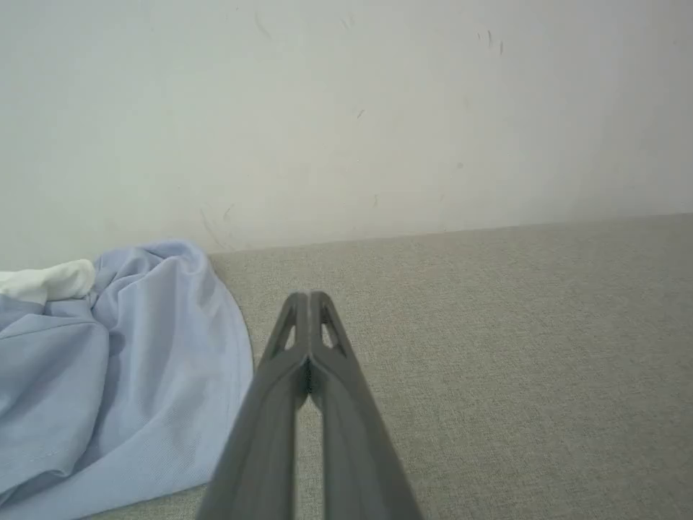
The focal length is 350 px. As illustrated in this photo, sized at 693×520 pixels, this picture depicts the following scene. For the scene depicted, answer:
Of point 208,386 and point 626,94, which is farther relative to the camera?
point 626,94

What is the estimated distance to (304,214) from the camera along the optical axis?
559mm

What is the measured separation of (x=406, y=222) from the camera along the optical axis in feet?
1.938

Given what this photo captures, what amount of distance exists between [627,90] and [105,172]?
74.9 cm

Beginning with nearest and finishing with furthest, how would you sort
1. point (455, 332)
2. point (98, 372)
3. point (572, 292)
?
point (98, 372)
point (455, 332)
point (572, 292)

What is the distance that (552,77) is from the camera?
19.51 inches

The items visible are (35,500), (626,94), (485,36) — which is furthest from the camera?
(626,94)

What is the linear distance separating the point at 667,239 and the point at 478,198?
239mm

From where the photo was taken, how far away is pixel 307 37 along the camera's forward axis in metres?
0.427

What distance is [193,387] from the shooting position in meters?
0.241

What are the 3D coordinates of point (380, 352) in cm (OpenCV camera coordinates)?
(2.6, 7.1, 27.1)

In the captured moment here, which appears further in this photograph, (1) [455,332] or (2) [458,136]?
(2) [458,136]

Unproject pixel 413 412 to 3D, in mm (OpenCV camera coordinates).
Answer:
(44, 100, 230)

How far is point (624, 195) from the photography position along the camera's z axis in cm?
61.9

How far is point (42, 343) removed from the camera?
0.218 meters

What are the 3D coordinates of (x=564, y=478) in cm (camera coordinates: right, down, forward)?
(12.4, 12.4, 19.8)

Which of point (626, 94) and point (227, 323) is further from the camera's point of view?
point (626, 94)

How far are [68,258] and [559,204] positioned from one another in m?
0.816

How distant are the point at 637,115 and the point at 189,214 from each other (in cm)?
68.6

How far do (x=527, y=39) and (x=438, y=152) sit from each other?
0.553 ft

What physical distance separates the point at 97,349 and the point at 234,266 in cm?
17.0

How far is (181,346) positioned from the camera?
0.899 ft

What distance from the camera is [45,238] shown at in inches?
20.47
